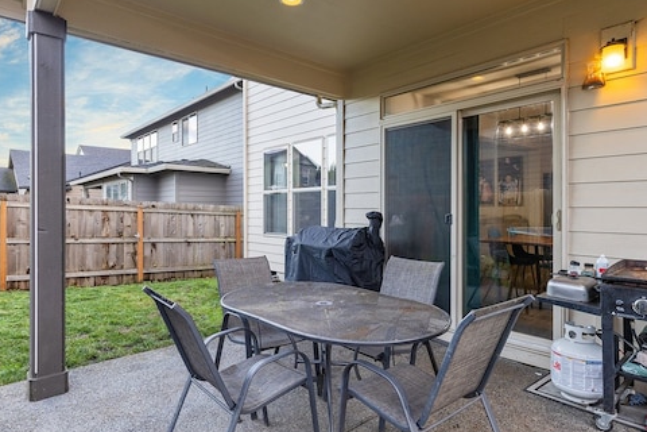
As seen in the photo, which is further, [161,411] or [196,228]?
[196,228]

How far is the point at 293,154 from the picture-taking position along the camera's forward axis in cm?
690

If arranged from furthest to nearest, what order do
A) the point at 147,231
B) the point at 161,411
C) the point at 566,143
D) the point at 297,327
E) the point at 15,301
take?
the point at 147,231 → the point at 15,301 → the point at 566,143 → the point at 161,411 → the point at 297,327

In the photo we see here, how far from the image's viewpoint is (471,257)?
376 centimetres

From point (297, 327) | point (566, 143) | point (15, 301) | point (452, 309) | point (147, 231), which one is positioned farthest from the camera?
point (147, 231)

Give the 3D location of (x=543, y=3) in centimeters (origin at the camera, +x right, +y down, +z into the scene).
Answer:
(172, -165, 319)

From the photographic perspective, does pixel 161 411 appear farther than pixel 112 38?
No

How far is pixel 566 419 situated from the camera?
245 centimetres

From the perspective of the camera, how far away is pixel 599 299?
8.30ft

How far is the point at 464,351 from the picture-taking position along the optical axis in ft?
5.07

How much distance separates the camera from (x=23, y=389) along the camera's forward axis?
2.76 metres

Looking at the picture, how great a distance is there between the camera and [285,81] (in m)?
4.31

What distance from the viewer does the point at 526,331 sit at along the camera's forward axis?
342cm

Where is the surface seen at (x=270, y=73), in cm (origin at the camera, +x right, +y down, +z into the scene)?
(-55, -148, 417)

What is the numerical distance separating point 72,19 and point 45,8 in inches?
11.9

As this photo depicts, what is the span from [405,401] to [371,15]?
3.04 m

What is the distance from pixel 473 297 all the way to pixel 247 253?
503cm

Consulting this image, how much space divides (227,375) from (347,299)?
0.88 m

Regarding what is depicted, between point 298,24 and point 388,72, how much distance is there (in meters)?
1.21

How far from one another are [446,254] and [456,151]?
3.19 ft

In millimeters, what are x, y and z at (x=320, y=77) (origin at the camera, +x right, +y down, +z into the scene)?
(-41, -1584, 4624)

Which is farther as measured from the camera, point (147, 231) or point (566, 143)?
point (147, 231)

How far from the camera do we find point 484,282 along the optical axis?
370cm
